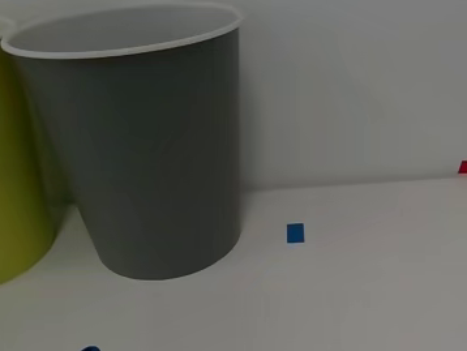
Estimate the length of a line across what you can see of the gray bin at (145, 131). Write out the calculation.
Physical span ~ 27.5 cm
Edges: (120, 9), (128, 275)
Span in pixels = sqrt((128 - 120)**2 + (275 - 9)**2) = 266 px
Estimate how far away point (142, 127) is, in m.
0.408
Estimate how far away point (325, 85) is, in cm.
59.0
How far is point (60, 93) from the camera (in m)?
0.390
